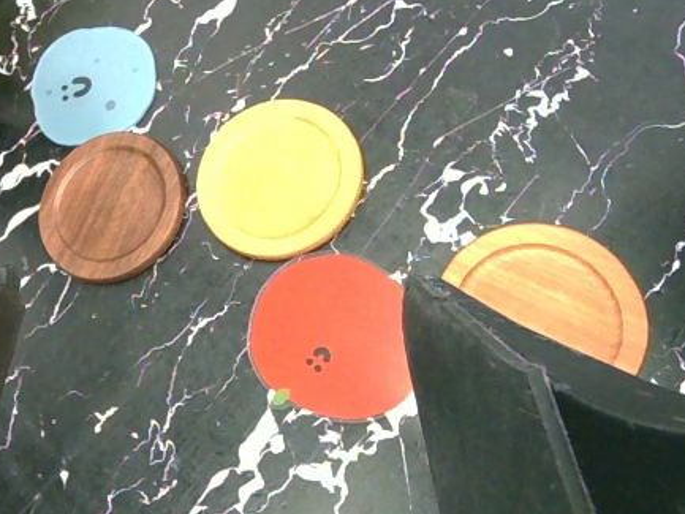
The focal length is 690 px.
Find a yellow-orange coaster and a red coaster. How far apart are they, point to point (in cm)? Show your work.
Yellow-orange coaster: at (280, 168), depth: about 36.4 cm
Red coaster: at (326, 318), depth: about 33.4 cm
Difference across the image: about 7.7 cm
Depth difference = 36.4 - 33.4 = 3.0 cm
Distance = sqrt(difference across the image^2 + depth difference^2) = sqrt(7.7^2 + 3.0^2) = 8.3 cm
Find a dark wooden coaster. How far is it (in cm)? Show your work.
Location: (113, 203)
Opposite edges: (66, 269), (159, 145)
Span in pixels = sqrt((159 - 66)^2 + (269 - 145)^2) = 155 px
True span: about 8.7 cm
Distance = focal length * true span / span in pixels = 690 * 8.7 / 155 = 38.7 cm
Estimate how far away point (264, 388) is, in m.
0.33
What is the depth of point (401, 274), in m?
0.33
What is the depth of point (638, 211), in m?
0.31
